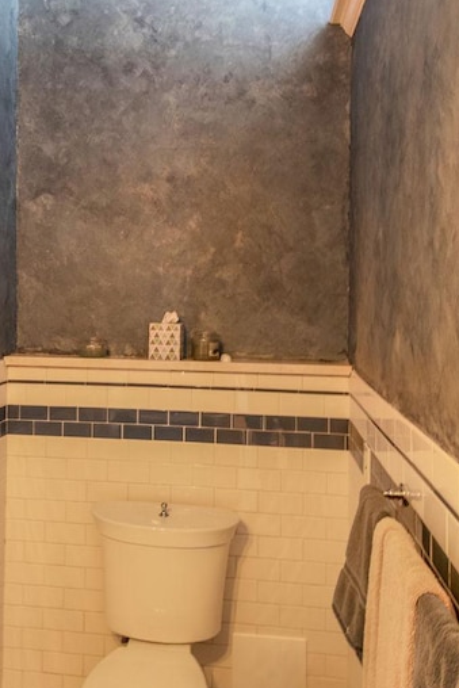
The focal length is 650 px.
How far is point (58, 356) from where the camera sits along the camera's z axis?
7.26ft

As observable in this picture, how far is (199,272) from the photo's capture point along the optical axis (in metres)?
2.25

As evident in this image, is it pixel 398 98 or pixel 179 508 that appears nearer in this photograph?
pixel 398 98

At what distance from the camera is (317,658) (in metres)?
2.26

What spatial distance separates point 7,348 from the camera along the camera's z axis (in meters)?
2.19

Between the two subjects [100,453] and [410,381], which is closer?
[410,381]

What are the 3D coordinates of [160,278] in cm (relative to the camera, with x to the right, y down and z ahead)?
(-24, -23, 225)

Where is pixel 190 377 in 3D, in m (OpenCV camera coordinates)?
(-0.14, 0.10, 2.19)

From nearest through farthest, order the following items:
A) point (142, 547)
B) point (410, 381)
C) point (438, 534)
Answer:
point (438, 534)
point (410, 381)
point (142, 547)

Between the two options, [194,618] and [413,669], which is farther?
[194,618]

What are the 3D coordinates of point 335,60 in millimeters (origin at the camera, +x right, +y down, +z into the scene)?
(362, -979, 2186)

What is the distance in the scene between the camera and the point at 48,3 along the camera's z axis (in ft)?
7.04

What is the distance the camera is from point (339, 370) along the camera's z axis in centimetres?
219

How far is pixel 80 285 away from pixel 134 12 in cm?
98

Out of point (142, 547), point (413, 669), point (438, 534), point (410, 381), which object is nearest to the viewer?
point (413, 669)

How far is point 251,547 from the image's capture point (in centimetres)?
225

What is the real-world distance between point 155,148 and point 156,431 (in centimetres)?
97

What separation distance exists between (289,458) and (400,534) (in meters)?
1.03

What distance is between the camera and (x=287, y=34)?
2.17m

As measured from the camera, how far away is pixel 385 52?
161cm

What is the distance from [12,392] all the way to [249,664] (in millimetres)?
1179

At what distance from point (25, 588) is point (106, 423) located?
0.63 m

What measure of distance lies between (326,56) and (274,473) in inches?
56.2
